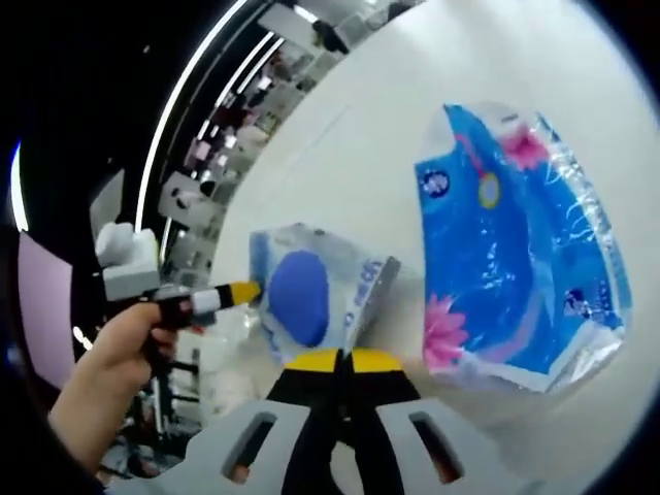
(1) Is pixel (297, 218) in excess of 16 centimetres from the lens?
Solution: Yes.
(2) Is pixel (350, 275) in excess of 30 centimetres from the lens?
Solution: No.
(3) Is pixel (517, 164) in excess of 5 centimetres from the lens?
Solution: Yes.
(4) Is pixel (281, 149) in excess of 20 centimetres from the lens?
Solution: Yes.
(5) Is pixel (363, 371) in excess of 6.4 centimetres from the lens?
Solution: Yes.
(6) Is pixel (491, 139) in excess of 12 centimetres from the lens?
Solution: No.
